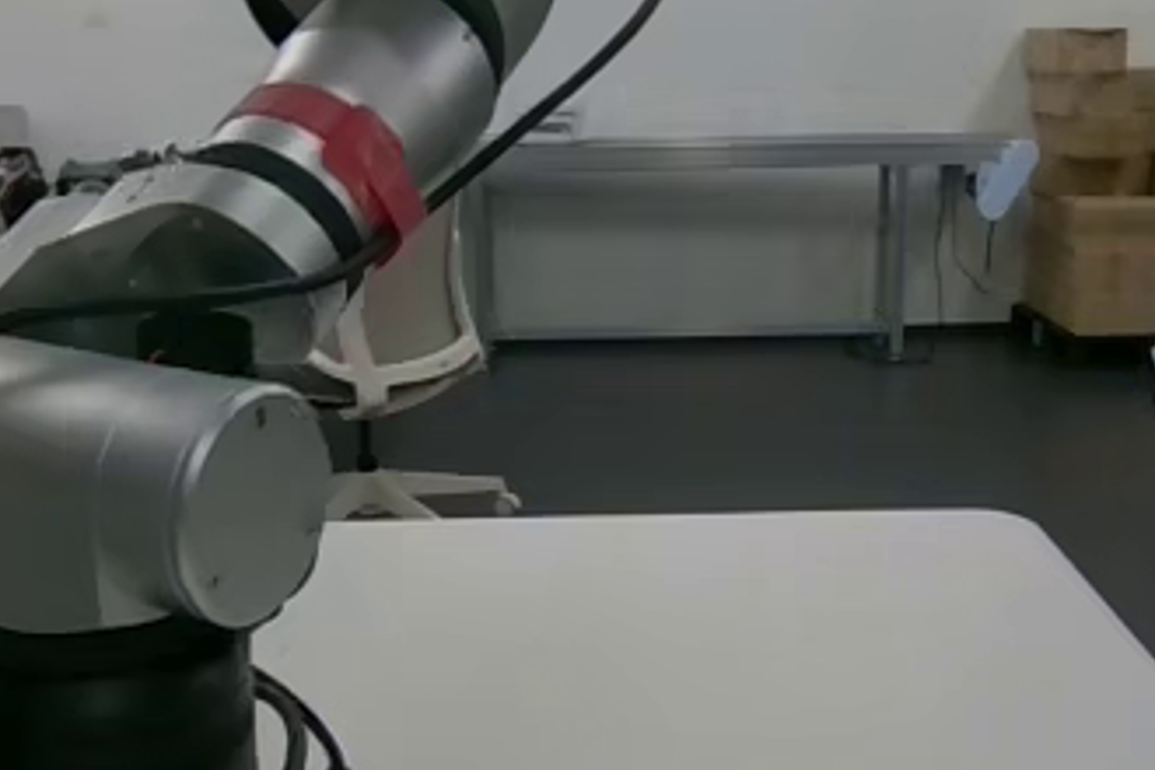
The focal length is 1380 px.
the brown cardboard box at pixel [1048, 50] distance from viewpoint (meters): 5.13
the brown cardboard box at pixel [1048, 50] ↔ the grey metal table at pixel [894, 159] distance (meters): 0.69
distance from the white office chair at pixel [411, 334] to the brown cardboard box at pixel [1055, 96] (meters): 3.20
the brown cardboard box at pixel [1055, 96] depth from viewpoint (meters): 5.17
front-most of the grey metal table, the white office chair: white office chair
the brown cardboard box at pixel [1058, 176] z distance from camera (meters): 5.24
